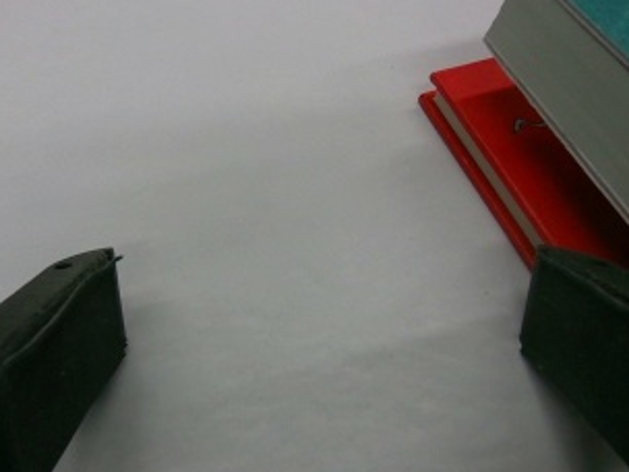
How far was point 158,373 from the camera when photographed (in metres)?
0.09

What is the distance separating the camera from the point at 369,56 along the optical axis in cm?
14.1

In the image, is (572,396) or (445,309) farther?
(445,309)

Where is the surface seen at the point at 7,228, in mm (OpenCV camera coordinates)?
(-77, -2, 107)

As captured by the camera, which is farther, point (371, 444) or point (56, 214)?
point (56, 214)

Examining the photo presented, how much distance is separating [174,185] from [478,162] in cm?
7.9

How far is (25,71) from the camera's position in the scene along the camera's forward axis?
133mm

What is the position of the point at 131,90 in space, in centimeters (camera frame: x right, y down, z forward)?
(-5.5, -4.4, 13.1)

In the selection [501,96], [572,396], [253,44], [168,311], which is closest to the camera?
[572,396]

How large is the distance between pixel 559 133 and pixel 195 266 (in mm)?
84

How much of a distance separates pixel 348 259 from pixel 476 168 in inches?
1.64

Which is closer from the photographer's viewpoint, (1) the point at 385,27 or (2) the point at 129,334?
(2) the point at 129,334

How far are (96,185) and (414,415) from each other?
95mm

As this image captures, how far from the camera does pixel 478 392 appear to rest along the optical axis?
0.10m

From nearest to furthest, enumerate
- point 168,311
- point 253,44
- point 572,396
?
point 572,396 < point 168,311 < point 253,44

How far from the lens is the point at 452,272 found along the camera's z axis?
0.354 feet

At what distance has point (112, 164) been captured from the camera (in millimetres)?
118

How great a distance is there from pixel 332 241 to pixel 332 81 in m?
0.05

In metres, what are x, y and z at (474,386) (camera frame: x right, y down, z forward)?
(0.033, 0.031, 0.096)

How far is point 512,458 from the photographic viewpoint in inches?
3.53

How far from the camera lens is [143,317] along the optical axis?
99mm

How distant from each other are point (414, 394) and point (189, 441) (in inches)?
1.84

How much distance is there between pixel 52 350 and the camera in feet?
0.20
